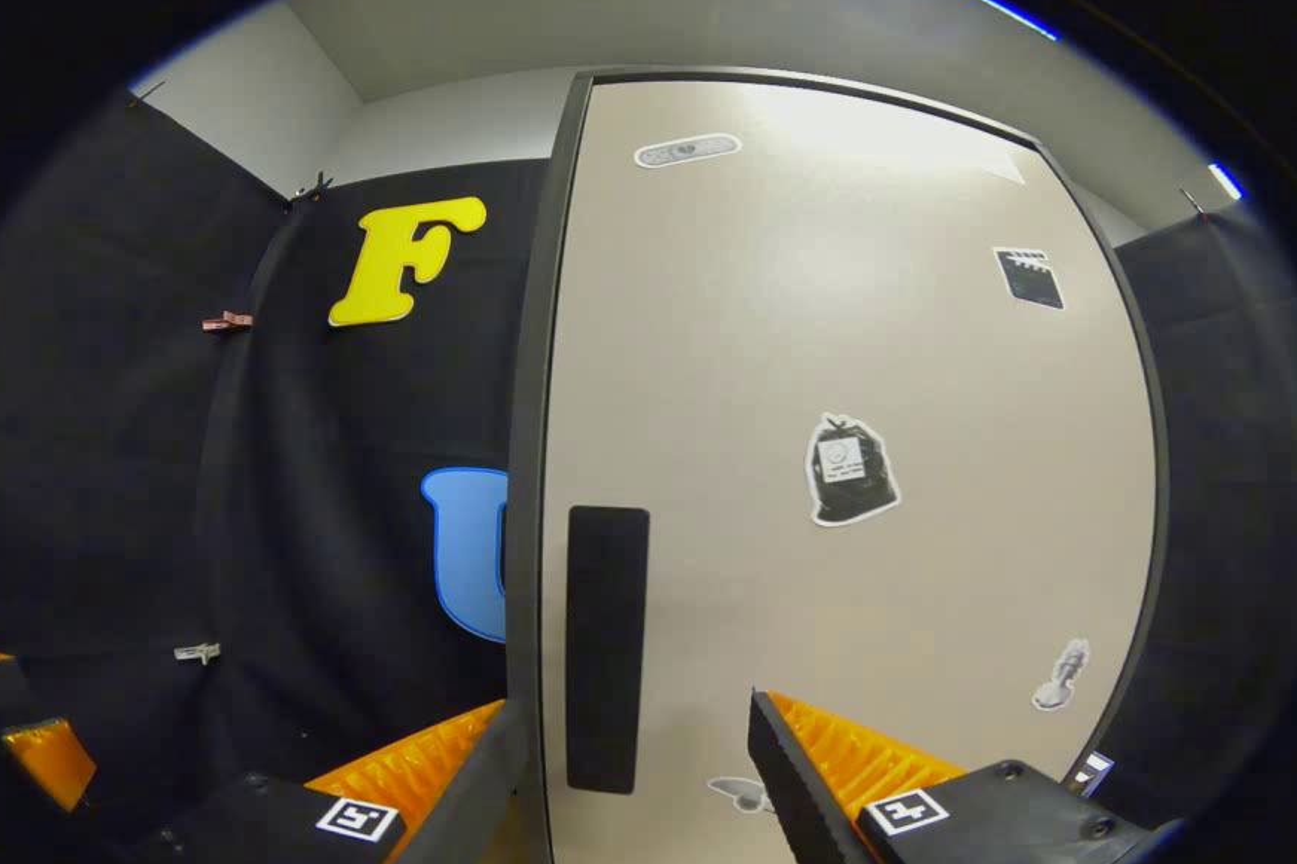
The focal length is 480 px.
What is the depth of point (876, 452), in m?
0.18
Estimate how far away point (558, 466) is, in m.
0.20
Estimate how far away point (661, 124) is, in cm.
19.9
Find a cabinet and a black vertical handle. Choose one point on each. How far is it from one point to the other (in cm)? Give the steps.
Cabinet: at (833, 387), depth ≈ 18.1 cm
Black vertical handle: at (607, 647), depth ≈ 18.8 cm
Difference in the image plane ≈ 15.4 cm
Depth difference = 18.8 − 18.1 = 0.7 cm
Distance = √(difference in the image plane² + depth difference²) = √(15.4² + 0.7²) = 15.4 cm
